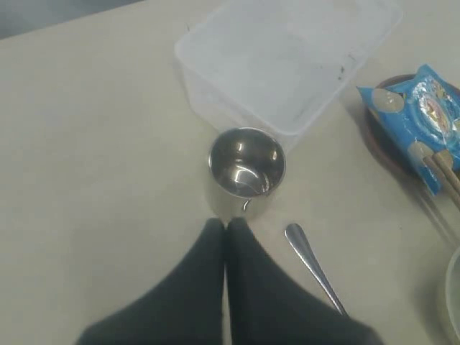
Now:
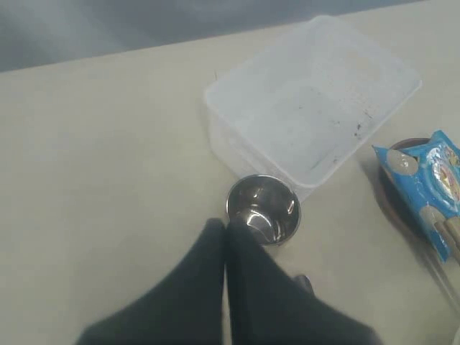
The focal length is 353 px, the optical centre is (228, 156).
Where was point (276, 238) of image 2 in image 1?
[265, 190]
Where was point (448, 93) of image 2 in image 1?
[431, 24]
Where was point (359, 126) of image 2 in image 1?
[342, 69]
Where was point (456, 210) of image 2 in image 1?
[445, 142]
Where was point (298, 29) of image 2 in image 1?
out of view
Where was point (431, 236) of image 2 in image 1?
[421, 171]
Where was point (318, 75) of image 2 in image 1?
[295, 17]
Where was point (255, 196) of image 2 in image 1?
[238, 151]
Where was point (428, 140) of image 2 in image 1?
[414, 75]
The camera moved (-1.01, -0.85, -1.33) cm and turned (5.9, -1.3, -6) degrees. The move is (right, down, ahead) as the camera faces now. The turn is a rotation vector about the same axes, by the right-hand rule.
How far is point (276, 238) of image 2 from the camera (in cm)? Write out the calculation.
Same point in image 1: (265, 190)
Lens distortion: small
Corrected for the turn = (265, 190) rotated by (-5.9, 1.3, 6) degrees = (268, 231)
Parallax in x = 268 - 276 = -8 px, too small to triangulate
Depth: about 34.3 cm
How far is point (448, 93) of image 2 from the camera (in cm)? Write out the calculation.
Same point in image 1: (431, 24)
Lens distortion: small
Corrected for the turn = (431, 24) rotated by (-5.9, 1.3, 6) degrees = (446, 84)
Parallax in y = 84 - 93 = -9 px, too small to triangulate
Depth: about 53.2 cm
